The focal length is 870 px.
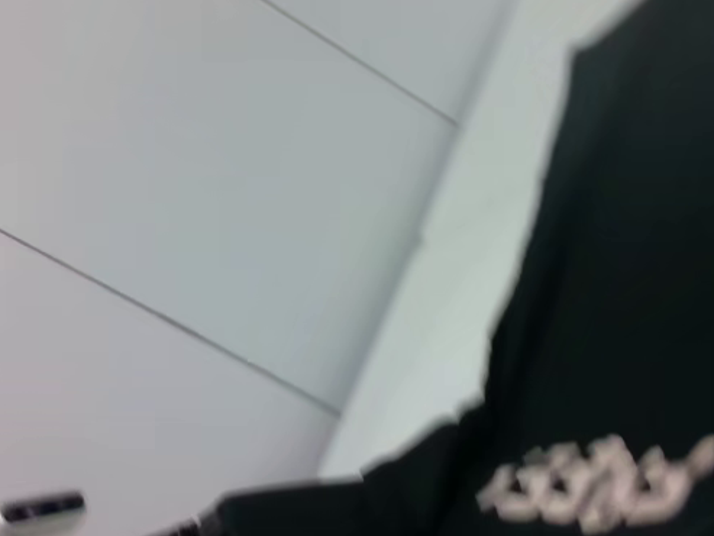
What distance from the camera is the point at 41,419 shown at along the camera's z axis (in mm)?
892

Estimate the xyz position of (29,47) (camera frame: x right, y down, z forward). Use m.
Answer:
(-0.344, -0.232, 0.922)

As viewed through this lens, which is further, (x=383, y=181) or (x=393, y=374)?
(x=383, y=181)

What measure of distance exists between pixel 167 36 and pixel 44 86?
14.5 centimetres

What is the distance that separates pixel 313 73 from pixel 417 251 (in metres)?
0.255

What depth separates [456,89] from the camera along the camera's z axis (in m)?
1.110

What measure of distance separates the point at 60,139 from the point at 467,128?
1.485ft

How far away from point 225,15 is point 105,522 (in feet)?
1.862

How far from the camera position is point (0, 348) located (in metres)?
0.886

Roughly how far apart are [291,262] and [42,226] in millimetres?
272

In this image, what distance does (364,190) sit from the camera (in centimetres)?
105.3

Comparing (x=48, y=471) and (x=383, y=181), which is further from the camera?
(x=383, y=181)

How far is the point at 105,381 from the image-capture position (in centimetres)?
92.0

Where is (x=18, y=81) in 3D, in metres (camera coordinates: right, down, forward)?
(-0.353, -0.194, 0.915)

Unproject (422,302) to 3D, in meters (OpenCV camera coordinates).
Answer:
(0.065, 0.034, 0.876)

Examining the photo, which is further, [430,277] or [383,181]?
[383,181]

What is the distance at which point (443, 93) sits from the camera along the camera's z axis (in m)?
1.105

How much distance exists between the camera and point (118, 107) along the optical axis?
952 millimetres

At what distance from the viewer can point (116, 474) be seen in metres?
0.910

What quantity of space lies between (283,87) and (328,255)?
20.4cm

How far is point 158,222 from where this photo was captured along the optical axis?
0.957 meters
